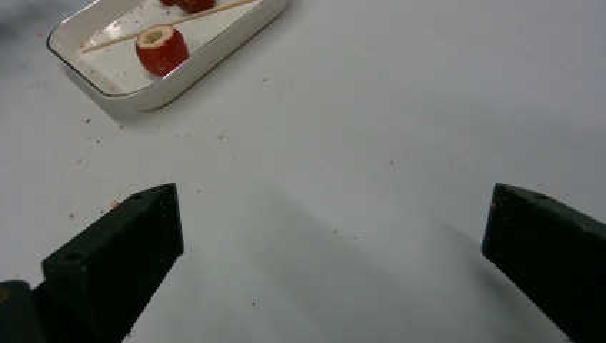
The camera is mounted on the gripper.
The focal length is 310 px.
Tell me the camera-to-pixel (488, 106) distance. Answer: Approx. 0.137m
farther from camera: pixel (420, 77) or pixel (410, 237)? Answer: Pixel (420, 77)
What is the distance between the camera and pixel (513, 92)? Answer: Approx. 0.139m
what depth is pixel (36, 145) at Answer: Approx. 0.193m
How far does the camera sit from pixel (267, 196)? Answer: Approx. 0.136m
